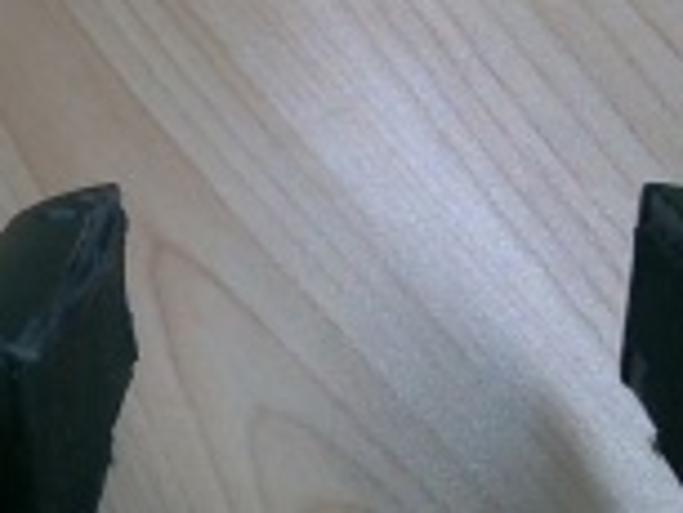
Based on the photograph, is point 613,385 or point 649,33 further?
point 649,33

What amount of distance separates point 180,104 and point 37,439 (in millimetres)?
97

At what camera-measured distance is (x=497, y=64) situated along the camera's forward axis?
15.6 cm

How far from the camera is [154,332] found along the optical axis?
14.4 cm

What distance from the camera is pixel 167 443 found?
0.451ft

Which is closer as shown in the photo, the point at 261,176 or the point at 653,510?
the point at 653,510

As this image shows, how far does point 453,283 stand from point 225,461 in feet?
0.136

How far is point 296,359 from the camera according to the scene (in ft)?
0.461

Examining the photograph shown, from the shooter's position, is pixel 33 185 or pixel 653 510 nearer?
pixel 653 510

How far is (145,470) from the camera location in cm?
13.6

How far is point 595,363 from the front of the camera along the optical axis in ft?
0.451

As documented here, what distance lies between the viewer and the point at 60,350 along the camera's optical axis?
2.88 inches

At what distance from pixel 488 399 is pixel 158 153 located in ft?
0.210

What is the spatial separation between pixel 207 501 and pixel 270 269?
3.5 centimetres

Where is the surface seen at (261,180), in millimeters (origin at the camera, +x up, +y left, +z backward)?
(12, 13, -151)

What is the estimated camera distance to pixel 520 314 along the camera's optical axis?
141mm

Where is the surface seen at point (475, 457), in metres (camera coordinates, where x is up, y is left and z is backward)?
(-0.027, -0.018, -0.134)

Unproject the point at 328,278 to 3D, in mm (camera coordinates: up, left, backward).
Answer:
(-3, 2, -145)

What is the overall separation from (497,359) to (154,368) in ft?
0.162

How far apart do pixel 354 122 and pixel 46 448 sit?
0.093 m

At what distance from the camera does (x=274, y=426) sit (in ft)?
0.450
